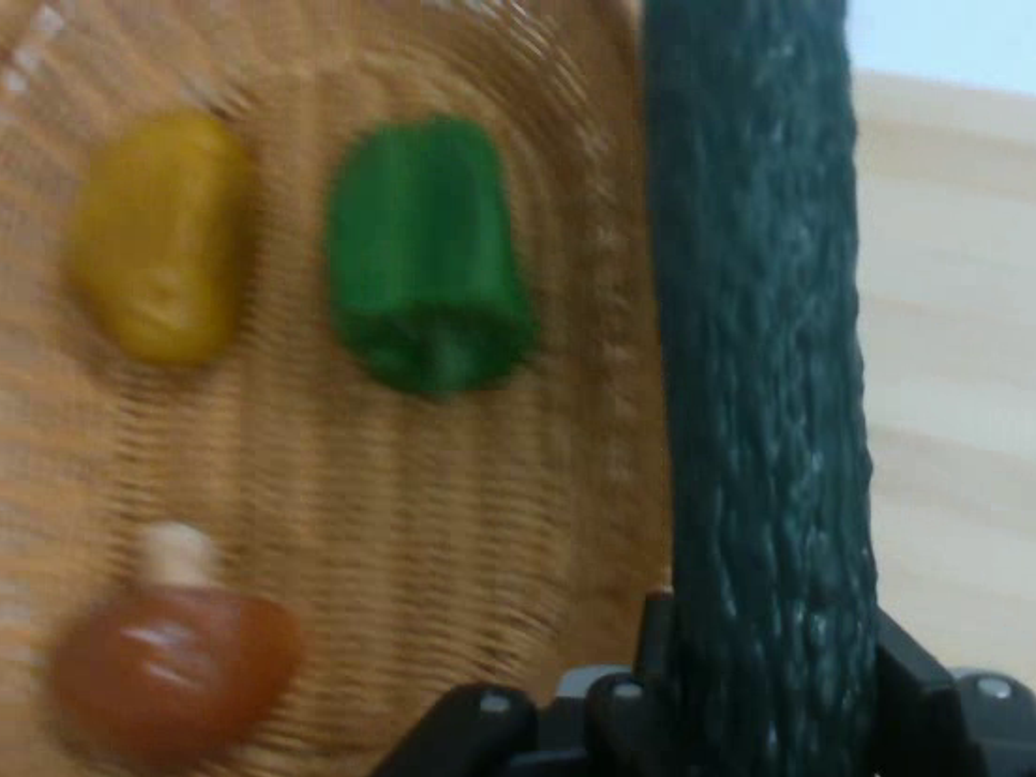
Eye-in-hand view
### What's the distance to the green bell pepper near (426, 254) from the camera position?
Around 35.2 cm.

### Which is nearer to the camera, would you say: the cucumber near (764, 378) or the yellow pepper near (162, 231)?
The closer one is the cucumber.

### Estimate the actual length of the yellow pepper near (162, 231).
My estimate is 8.7 cm.

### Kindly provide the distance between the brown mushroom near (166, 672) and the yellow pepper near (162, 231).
Estimated: 14.4 cm.

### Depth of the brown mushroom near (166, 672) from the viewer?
34.3 cm or so.

